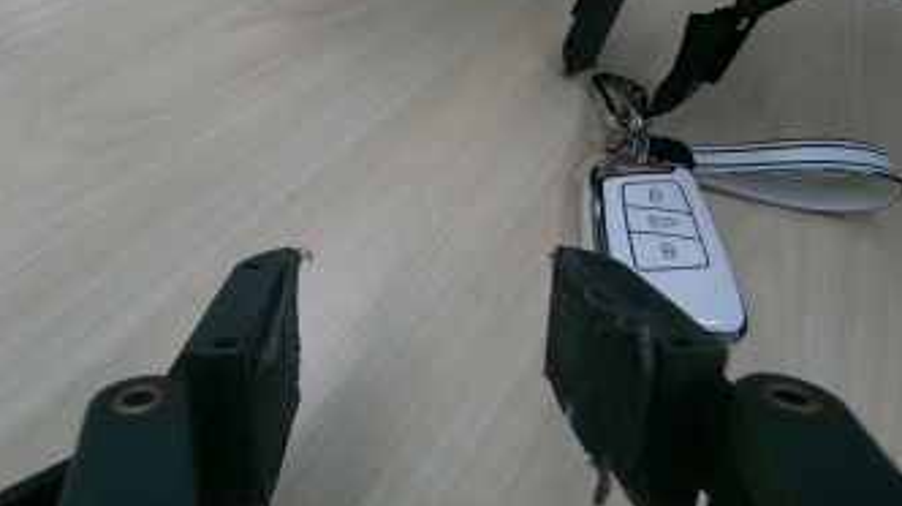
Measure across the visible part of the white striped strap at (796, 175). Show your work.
Actual size ≈ 2.6 cm
Opposite edges: (796, 140), (796, 210)
Apparent size = 210 - 140 = 70 px
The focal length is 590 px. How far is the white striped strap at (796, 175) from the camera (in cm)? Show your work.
Distance = focal length × actual size / apparent size = 590 × 2.6 / 70 = 21.9 cm
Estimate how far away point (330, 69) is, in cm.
21.1
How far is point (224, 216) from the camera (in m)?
0.163
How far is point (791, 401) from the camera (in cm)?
6.5
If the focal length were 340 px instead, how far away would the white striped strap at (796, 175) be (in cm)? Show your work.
Distance = focal length × actual size / apparent size = 340 × 2.6 / 70 = 12.6 cm
